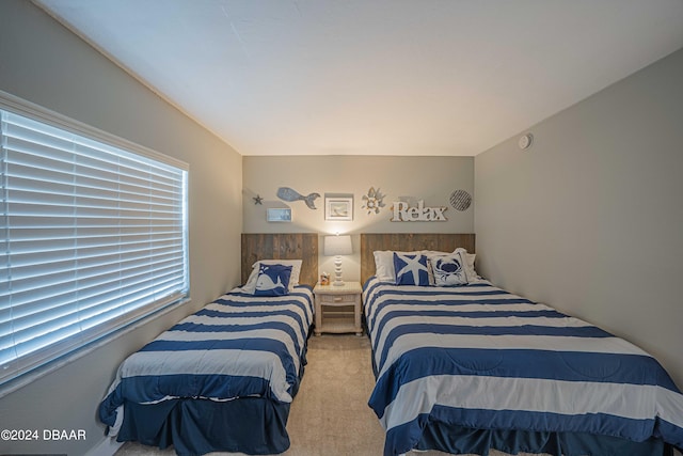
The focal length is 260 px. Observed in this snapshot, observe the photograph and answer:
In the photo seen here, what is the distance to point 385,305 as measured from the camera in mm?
2355

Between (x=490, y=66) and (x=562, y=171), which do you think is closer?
(x=490, y=66)

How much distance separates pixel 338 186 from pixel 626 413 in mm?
3116

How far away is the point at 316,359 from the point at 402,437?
1404 millimetres

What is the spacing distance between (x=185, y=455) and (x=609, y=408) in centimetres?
242

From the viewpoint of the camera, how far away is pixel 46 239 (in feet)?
4.00

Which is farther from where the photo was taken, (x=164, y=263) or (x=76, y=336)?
(x=164, y=263)

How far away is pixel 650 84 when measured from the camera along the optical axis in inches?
63.8

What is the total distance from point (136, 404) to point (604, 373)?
271 cm

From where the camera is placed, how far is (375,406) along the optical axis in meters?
1.59

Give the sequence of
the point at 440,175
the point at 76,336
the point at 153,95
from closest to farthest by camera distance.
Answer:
the point at 76,336 → the point at 153,95 → the point at 440,175

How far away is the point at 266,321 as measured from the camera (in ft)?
6.88

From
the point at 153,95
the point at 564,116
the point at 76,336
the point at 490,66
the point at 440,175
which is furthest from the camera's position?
the point at 440,175

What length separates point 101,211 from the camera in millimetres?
1515

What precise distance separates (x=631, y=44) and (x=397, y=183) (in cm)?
236

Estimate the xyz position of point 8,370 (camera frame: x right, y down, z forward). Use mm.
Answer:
(-1367, 582, 1060)

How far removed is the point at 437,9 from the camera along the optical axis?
3.81 ft

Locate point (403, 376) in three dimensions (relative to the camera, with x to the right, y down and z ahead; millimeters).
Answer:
(364, 865, 1508)

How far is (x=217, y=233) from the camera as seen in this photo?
2895 mm

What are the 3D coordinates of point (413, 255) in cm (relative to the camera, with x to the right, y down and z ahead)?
(89, 34, 320)

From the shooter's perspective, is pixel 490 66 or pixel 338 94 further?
pixel 338 94

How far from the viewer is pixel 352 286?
3279 mm

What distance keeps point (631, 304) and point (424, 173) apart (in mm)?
2409
